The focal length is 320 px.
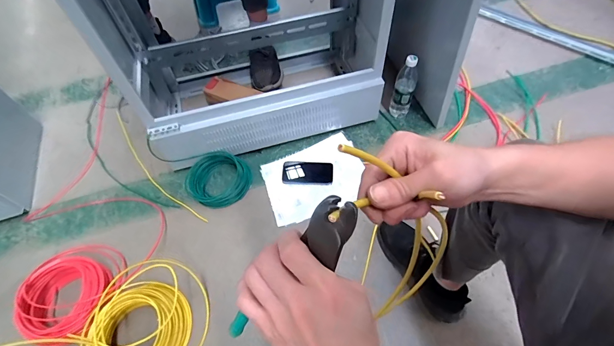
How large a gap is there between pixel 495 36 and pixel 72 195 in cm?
163.3

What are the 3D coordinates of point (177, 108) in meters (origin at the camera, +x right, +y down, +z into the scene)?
(-0.482, -0.239, 1.185)

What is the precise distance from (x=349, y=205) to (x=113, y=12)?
883mm

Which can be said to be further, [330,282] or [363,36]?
[363,36]

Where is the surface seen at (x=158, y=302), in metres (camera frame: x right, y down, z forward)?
(-0.341, 0.297, 0.730)

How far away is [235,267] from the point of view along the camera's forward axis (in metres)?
0.85

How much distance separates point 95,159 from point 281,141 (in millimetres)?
619

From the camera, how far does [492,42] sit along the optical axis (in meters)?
1.28

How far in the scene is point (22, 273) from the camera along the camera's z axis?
0.88 metres

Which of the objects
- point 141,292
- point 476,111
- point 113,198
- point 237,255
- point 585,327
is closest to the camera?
point 585,327

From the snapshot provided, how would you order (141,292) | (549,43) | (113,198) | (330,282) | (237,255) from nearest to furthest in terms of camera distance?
(330,282), (141,292), (237,255), (113,198), (549,43)

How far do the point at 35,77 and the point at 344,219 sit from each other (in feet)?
5.78

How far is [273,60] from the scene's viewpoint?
1.15 m

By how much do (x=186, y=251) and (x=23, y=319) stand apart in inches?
14.22

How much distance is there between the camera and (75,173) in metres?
1.03

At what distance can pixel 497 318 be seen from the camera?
74.4 cm

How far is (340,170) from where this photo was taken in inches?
40.07

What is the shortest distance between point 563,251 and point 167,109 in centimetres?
113.8

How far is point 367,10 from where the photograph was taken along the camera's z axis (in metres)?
0.95

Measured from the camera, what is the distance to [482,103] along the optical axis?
3.689ft

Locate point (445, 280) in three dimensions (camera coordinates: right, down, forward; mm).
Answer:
(276, 213, 634)

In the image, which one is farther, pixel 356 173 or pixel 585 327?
pixel 356 173

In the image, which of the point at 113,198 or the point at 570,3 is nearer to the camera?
the point at 113,198
